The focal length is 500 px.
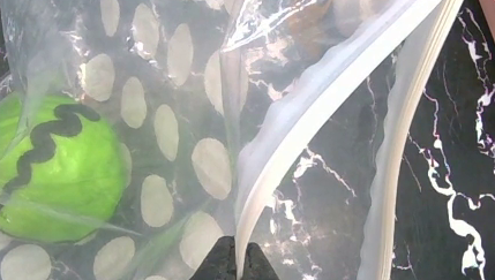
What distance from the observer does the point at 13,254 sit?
0.291 metres

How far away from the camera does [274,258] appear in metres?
0.349

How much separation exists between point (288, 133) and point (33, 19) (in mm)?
248

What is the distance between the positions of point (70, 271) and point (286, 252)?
14.7cm

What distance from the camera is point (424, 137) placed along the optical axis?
0.386 meters

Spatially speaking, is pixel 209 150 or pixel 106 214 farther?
pixel 106 214

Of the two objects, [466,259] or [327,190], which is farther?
[466,259]

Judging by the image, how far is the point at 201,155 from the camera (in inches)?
9.65

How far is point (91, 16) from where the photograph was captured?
0.954ft

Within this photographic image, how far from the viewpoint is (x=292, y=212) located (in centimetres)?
35.4

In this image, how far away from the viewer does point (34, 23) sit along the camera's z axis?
305 mm

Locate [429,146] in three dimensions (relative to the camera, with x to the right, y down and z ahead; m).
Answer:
(0.140, 0.006, 0.386)

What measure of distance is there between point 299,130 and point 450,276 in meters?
0.332

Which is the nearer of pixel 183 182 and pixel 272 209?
pixel 183 182

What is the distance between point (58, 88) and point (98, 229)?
0.274 ft

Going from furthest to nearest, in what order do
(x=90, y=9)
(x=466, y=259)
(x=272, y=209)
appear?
(x=466, y=259)
(x=272, y=209)
(x=90, y=9)

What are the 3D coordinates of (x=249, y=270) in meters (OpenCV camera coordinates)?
(0.001, 0.031, 0.115)

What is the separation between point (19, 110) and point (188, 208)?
0.108 m

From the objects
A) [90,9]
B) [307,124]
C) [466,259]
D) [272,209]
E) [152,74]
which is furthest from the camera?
[466,259]

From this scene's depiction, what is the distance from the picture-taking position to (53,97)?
278 mm

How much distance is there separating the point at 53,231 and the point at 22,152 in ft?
0.152

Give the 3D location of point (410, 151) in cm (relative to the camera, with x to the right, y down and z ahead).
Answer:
(12.5, 0.9, 38.2)

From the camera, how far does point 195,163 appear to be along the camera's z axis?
249 mm
